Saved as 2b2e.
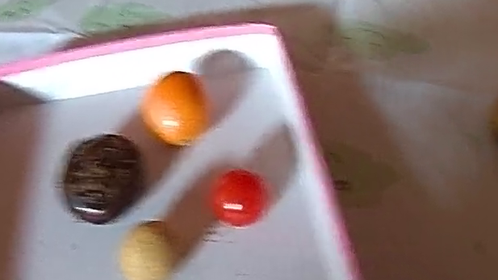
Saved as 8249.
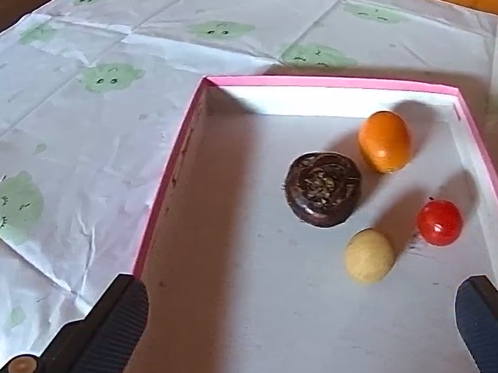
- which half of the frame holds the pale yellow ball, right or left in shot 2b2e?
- Left.
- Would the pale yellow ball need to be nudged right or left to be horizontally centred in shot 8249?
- Left.
